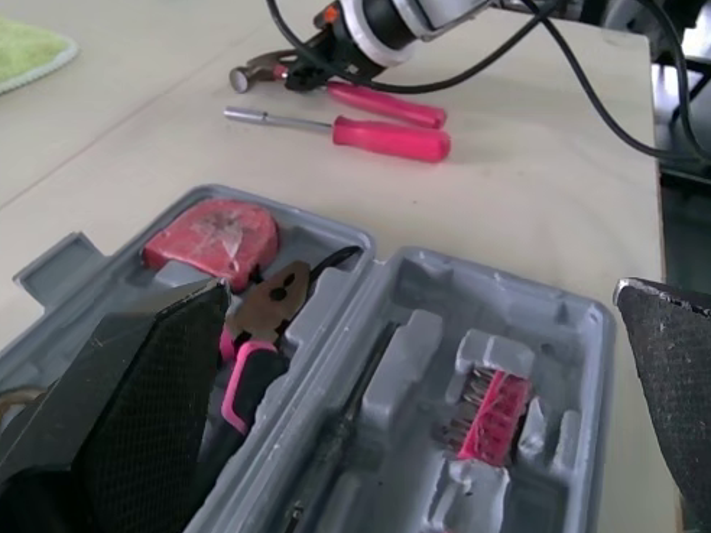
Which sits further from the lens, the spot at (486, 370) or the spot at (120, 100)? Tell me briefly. The spot at (120, 100) is the more distant one.
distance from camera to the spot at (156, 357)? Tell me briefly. Around 2.9 in.
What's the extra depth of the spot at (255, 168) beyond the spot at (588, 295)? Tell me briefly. Around 3.4 in, I think.
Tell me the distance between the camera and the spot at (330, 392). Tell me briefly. About 9.0 in from the camera.
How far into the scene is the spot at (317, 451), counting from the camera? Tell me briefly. Estimated at 8.6 in.
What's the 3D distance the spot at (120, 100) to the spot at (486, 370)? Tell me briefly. 14.5 in or so.
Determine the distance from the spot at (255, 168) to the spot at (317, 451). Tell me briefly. Straight line: 9.0 in.
